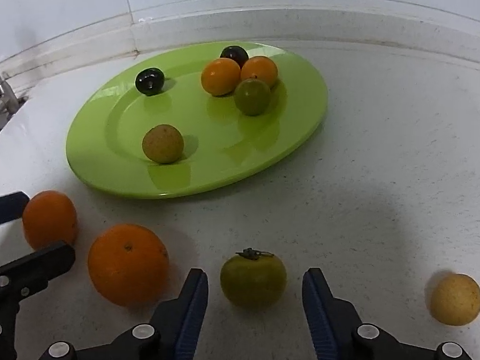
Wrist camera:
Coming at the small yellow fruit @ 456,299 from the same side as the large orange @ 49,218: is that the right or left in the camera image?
left
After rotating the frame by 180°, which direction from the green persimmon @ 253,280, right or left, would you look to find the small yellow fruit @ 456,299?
left
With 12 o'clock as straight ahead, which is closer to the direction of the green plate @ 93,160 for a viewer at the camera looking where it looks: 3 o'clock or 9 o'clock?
9 o'clock
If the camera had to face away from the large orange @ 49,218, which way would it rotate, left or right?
right
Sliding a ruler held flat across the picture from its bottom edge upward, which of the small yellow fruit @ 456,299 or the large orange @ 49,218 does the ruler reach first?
the small yellow fruit
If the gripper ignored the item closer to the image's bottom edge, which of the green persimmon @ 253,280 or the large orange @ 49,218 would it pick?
the large orange
